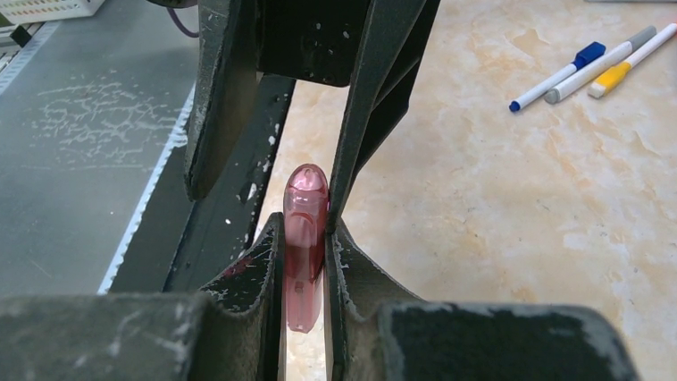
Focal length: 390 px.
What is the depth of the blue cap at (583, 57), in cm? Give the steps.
Real size ~ 3.0 cm
Edge pixels: (573, 65), (603, 45)
Size in pixels = sqrt((603 - 573)**2 + (65 - 45)**2) = 36 px
Depth = focal length * real size / size in pixels = 390 * 3.0 / 36 = 32.5 cm
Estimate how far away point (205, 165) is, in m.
0.113
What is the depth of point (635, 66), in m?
0.339
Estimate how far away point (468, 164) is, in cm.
32.5
